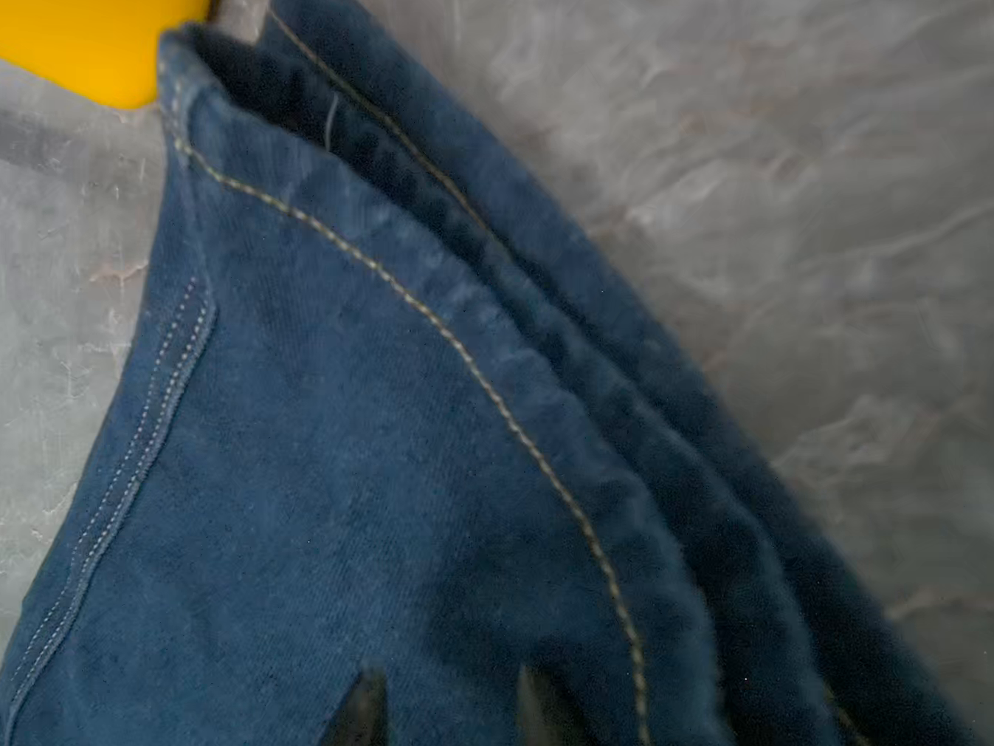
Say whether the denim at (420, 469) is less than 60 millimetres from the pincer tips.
Yep.
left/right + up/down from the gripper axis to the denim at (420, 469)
8 millimetres left; 32 millimetres up.
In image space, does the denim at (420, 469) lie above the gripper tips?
Yep.
